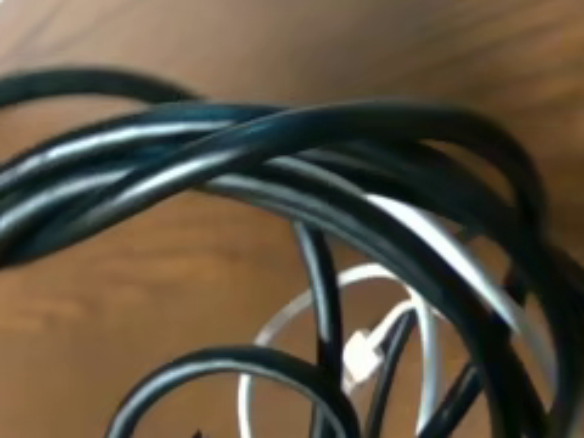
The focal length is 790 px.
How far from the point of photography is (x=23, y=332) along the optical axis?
0.549 m

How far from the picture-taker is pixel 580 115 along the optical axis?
24.3cm

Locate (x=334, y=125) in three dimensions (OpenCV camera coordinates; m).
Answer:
(0.006, -0.013, 0.108)

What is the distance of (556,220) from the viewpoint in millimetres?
240

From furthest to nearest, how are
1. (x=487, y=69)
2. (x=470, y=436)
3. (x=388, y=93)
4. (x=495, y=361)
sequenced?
(x=388, y=93)
(x=487, y=69)
(x=470, y=436)
(x=495, y=361)

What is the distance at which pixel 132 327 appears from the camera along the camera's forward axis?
0.436m

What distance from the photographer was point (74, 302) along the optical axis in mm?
500

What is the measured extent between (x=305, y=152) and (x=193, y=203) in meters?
0.313

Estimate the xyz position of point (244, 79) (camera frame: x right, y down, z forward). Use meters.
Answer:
(-0.023, -0.071, 0.412)

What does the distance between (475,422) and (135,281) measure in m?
0.251

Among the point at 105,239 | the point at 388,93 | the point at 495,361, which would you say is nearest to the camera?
the point at 495,361

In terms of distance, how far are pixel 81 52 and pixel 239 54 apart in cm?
21.9

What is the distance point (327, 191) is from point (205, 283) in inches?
11.12

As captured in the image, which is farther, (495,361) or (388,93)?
(388,93)

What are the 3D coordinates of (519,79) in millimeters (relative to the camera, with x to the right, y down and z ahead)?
(79, -49, 268)

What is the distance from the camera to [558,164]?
9.65 inches

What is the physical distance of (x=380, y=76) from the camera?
32.7cm

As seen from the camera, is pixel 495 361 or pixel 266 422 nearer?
pixel 495 361

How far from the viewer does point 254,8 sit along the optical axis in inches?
16.71

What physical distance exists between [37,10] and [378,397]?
1.817ft

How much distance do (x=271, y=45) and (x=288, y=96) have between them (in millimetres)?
39

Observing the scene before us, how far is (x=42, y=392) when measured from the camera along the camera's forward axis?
1.644 ft
